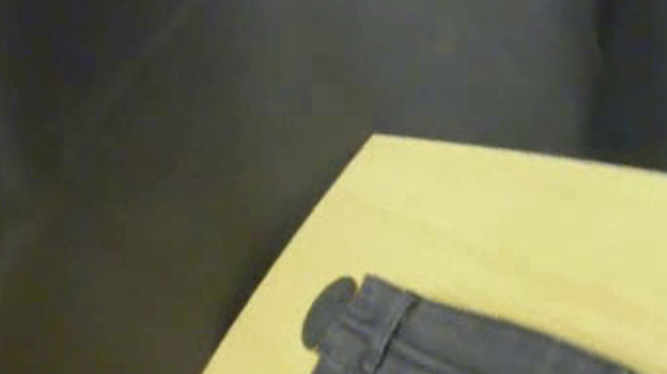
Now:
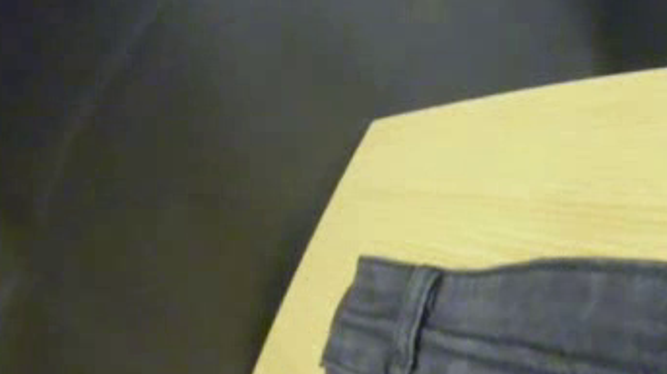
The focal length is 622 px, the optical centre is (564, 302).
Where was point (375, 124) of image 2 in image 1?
[374, 138]
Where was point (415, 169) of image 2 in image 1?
[401, 193]
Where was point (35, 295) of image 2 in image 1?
[42, 244]
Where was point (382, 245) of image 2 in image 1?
[367, 256]
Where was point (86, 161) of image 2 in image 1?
[112, 130]
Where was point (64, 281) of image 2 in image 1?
[71, 236]
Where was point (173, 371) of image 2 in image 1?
[150, 331]
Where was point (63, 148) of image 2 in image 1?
[94, 114]
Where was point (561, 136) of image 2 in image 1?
[534, 203]
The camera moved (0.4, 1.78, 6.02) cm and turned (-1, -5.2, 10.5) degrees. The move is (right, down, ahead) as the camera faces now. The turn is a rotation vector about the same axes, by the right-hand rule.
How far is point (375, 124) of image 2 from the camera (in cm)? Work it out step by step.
In image 1: (374, 138)
Lens distortion: too large to triangulate
Depth ~ 46.1 cm
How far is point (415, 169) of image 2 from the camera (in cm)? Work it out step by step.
In image 1: (401, 193)
Lens distortion: too large to triangulate
Depth ~ 35.9 cm
